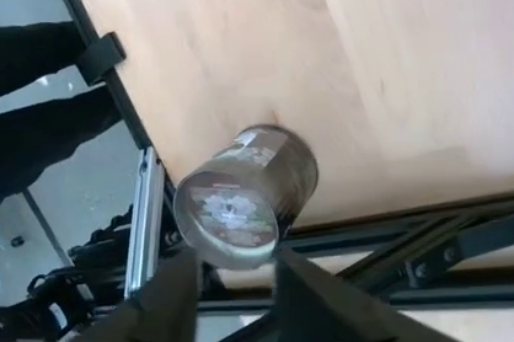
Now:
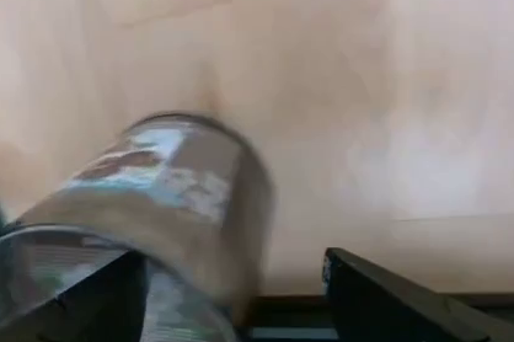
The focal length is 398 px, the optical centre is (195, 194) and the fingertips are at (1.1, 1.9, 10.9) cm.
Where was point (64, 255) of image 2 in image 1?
[205, 191]
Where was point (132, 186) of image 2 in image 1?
[230, 155]
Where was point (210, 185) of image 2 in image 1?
[264, 152]
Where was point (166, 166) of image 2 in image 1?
[245, 147]
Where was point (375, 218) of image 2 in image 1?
[375, 163]
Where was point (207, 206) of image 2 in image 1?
[260, 160]
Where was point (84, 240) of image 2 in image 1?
[213, 183]
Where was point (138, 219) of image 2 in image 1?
[231, 165]
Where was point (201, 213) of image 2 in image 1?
[256, 162]
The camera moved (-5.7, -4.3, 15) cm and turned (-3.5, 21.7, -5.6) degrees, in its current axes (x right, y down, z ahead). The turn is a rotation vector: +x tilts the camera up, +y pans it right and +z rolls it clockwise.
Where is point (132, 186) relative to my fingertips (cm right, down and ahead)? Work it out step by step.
In image 1: (230, 155)
Lens distortion: small
Without the rotation = (230, 155) rotated by (3.5, -21.7, 5.6) degrees = (81, 124)
Disparity in y = 124 - 186 = -62 px
Pixels from centre = 124 - 194 = -70 px
Depth = (focal length * move down - pixels from centre * move ahead) / disparity = (398 * (-4.3) - (-70) * 15) / (-62) = (-1711.4 - (-1050)) / (-62) = -661.4 / (-62) = 10.7 cm
Right of the camera = (x - centre x) * depth / focal length = (132 - 195) * 10.7 / 398 = -1.7 cm
Down from the camera = (y - centre y) * depth / focal length = (186 - 194) * 10.7 / 398 = -0.2 cm
Offset = (right, down, depth) - fingertips = (-1.7, -0.2, 10.7) - (1.1, 1.9, 10.9) = (-2.8, -2.1, -0.2) cm
Between the fingers? no
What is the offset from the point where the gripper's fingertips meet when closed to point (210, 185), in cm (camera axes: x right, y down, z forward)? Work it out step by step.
In image 1: (264, 152)
Lens distortion: small
Without the rotation = (264, 152) rotated by (3.5, -21.7, 5.6) degrees = (117, 126)
Disparity in x = 117 - 210 = -93 px
Pixels from centre = 117 - 195 = -78 px
Depth = (focal length * move right - pixels from centre * move ahead) / disparity = (398 * (-5.7) - (-78) * 15) / (-93) = (-2268.6 - (-1170)) / (-93) = -1098.6 / (-93) = 11.8 cm
Right of the camera = (x - centre x) * depth / focal length = (210 - 195) * 11.8 / 398 = 0.4 cm
Down from the camera = (y - centre y) * depth / focal length = (185 - 194) * 11.8 / 398 = -0.3 cm
Offset = (right, down, depth) - fingertips = (0.4, -0.3, 11.8) - (1.1, 1.9, 10.9) = (-0.7, -2.2, 0.9) cm
Between the fingers? no
